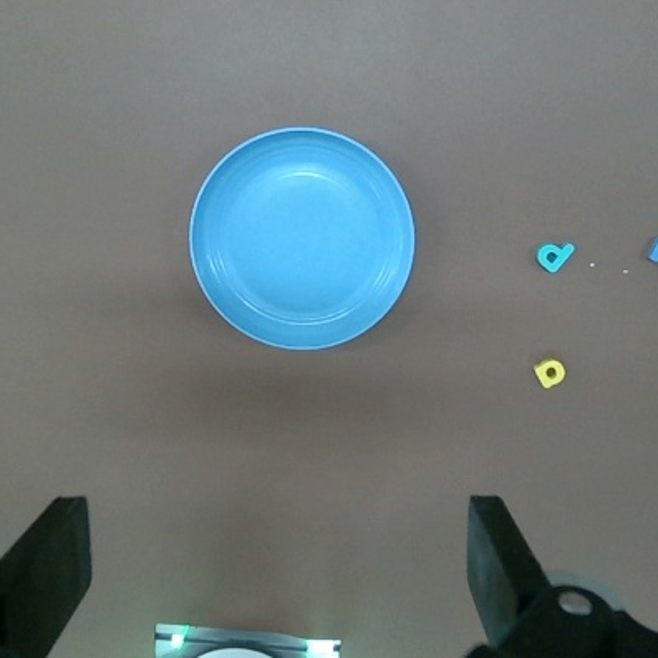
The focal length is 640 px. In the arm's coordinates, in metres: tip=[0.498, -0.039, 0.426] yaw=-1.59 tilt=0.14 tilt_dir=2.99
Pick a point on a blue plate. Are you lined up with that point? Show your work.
Blue plate: pixel (304, 236)
Spot straight below the gripper: (318, 231)
Offset right in the picture ~ -0.013 m
Offset up in the picture ~ -0.004 m
Picture right, in the arm's axes = (cos(yaw), sin(yaw)) = (cos(-1.59), sin(-1.59)) = (-0.019, -1.000)
Picture up, in the arm's axes = (-sin(yaw), cos(yaw)) = (1.000, -0.019)
Move = offset right * picture right + offset up * picture up = -0.013 * (-0.019, -1.000) + (-0.004) * (1.000, -0.019) = (-0.004, 0.013) m
New position = tip + move = (0.498, -0.039) + (-0.004, 0.013) = (0.494, -0.026) m
Length of the move = sqrt((-0.004)**2 + 0.013**2) = 0.014 m
Lined up (within 0.02 m)? 0.014 < 0.02, so yes
